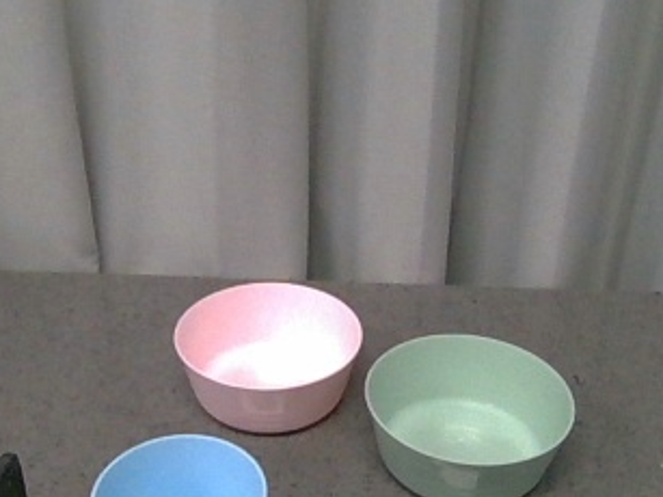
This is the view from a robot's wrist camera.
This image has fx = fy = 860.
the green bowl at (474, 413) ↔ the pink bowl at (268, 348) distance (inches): 5.9
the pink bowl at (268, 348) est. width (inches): 4.5
